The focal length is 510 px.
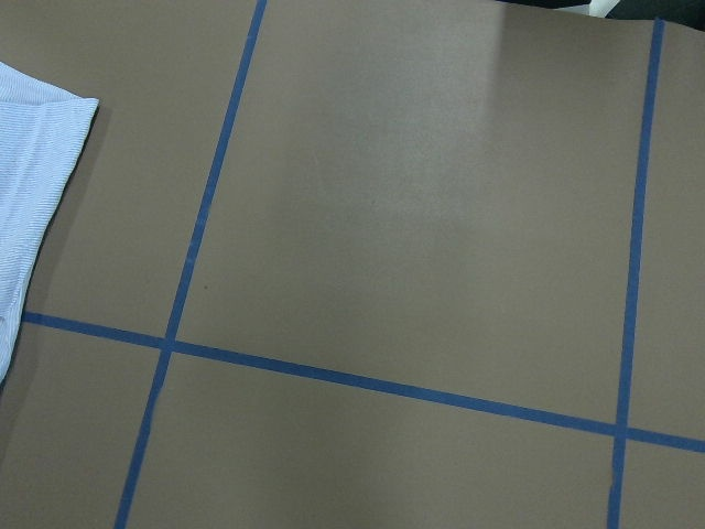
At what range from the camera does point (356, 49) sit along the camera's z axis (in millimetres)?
515

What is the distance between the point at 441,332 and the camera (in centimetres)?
45.3

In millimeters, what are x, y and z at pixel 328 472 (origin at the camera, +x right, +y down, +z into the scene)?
(-21, 176, 429)

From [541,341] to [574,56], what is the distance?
286 millimetres

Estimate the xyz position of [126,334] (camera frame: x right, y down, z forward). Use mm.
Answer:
(-205, 64, 458)

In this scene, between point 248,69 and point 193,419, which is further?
point 248,69

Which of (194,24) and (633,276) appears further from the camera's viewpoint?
(194,24)

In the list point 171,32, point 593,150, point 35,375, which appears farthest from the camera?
point 171,32

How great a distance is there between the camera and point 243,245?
1.553ft

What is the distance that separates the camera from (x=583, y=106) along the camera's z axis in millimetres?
496

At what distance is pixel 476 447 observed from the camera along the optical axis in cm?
43.1

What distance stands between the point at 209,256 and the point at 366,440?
0.217 metres

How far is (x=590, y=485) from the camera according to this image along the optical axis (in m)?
0.423

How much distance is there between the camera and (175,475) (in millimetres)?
431

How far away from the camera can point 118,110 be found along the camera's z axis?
0.507 m

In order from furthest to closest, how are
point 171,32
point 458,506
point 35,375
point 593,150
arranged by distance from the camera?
point 171,32, point 593,150, point 35,375, point 458,506

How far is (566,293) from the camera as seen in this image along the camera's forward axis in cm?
45.8

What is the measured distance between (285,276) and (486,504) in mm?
259

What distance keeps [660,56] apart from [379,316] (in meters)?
0.383

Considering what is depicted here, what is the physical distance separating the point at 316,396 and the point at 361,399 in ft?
0.129

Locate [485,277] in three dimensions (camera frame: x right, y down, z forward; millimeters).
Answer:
(119, 13, 462)

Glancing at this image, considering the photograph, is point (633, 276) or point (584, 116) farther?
point (584, 116)

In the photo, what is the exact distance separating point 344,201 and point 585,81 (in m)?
0.267
